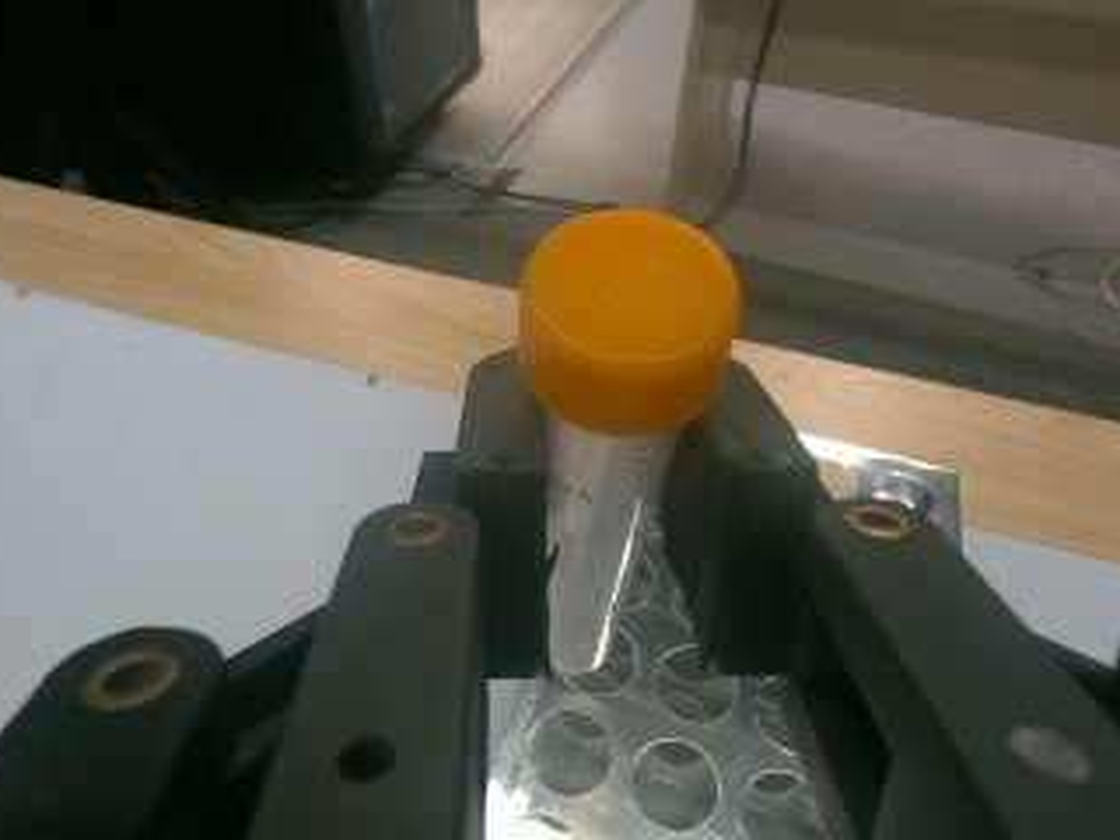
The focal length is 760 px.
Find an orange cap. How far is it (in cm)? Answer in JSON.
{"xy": [628, 292], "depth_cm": 7.8}
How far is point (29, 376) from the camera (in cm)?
34.7
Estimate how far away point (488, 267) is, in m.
1.52
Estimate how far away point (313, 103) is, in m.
1.41
